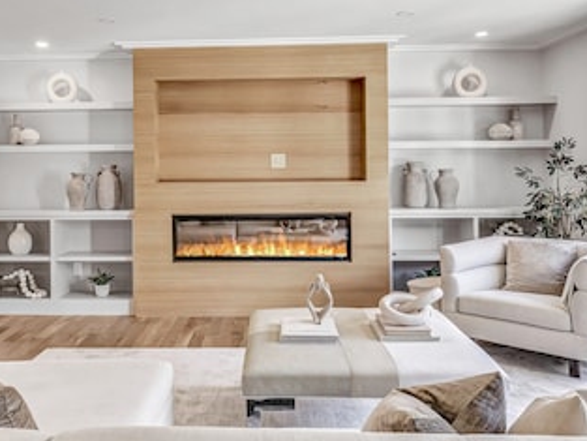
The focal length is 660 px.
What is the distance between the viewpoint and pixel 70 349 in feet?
14.8

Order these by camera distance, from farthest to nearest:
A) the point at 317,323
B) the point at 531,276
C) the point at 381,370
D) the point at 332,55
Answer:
the point at 332,55, the point at 531,276, the point at 317,323, the point at 381,370

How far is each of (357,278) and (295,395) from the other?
3061 millimetres

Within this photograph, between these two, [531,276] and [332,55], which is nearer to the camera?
[531,276]

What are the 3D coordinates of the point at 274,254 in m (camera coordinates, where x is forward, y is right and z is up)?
(5.71, -0.17, -0.30)

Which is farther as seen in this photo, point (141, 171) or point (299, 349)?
point (141, 171)

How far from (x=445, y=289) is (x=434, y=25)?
2127 millimetres

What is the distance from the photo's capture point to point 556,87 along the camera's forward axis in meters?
5.86

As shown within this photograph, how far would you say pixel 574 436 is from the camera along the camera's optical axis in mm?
1211

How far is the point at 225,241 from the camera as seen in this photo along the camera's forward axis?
574cm

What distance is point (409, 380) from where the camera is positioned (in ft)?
8.51

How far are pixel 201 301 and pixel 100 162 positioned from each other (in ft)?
5.62

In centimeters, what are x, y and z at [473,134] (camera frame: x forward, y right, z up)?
(618, 166, 80)

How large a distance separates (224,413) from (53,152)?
382 cm

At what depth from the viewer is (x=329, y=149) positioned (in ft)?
19.3

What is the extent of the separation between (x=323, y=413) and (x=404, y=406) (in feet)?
6.55

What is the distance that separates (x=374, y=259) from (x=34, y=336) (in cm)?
282

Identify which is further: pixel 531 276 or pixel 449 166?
pixel 449 166

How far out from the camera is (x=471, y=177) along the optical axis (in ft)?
20.3

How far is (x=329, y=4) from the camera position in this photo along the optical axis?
4471mm

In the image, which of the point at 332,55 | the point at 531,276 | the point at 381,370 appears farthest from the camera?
the point at 332,55

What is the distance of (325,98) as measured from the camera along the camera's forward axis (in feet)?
19.2

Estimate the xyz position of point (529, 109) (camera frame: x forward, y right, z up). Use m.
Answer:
(6.16, 2.16, 1.02)
